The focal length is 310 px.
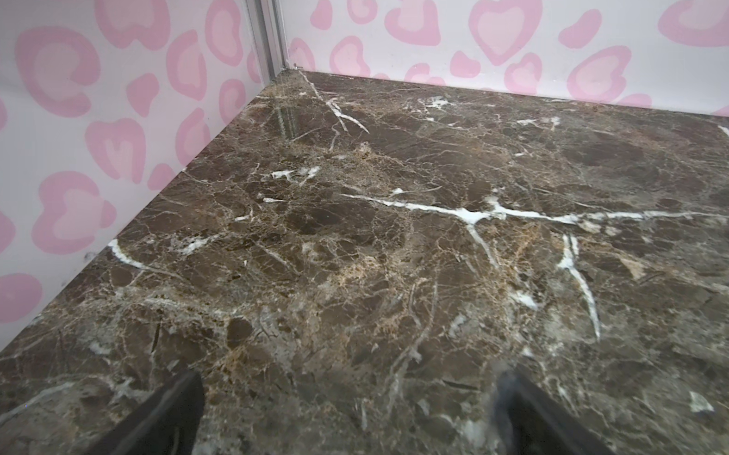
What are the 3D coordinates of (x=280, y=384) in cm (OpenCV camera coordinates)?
(-4.6, 7.9, 17.0)

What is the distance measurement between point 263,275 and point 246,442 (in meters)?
0.090

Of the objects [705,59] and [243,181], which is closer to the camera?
[243,181]

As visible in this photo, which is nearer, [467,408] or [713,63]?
[467,408]

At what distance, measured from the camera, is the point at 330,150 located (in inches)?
11.96

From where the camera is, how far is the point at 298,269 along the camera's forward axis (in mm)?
216

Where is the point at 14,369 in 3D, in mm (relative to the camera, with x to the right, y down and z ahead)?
(-204, 77, 175)

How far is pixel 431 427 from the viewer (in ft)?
0.517

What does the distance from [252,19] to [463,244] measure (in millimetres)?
366

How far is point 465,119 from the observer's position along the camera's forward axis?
0.334 meters

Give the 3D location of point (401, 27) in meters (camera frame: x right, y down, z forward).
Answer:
(0.042, -0.219, 0.353)

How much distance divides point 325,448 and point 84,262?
239mm

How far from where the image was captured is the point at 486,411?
16.2cm

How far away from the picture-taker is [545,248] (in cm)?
22.4

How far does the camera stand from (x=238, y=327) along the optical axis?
0.625 ft

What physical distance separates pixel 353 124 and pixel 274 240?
164 millimetres

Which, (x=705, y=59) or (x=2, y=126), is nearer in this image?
(x=2, y=126)

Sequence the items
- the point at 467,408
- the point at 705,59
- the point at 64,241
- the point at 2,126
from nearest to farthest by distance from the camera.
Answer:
the point at 467,408
the point at 2,126
the point at 64,241
the point at 705,59

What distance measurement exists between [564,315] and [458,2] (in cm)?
30.5

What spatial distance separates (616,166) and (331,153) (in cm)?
25.4

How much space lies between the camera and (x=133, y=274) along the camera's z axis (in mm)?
216

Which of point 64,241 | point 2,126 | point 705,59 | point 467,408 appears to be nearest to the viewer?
point 467,408

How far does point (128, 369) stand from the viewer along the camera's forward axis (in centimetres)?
17.5
